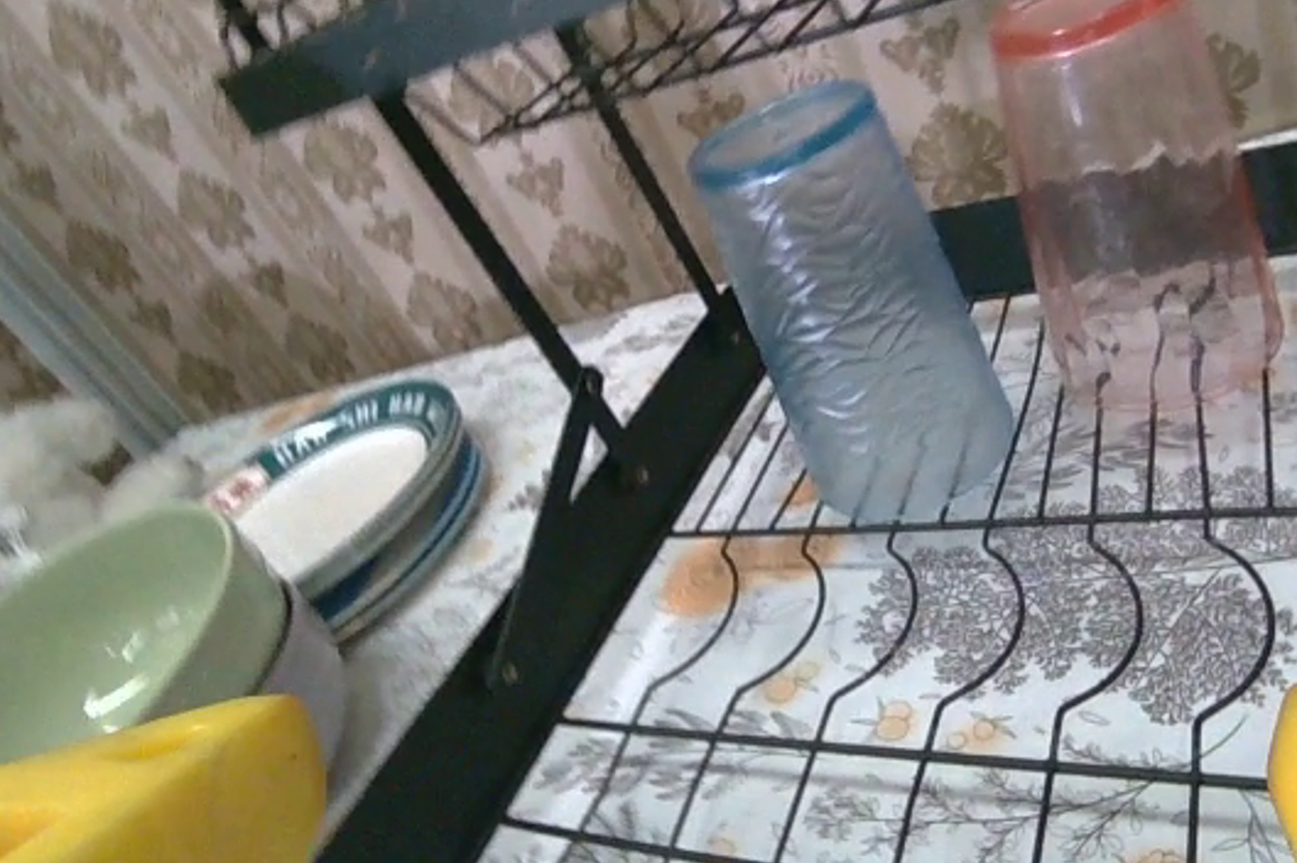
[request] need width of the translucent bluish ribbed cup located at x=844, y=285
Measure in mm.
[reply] 70 mm, roughly.
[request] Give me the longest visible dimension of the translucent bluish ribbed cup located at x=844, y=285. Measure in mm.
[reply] 158 mm, roughly.
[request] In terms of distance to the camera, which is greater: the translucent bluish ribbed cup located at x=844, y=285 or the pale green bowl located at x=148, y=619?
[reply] Farther: the pale green bowl
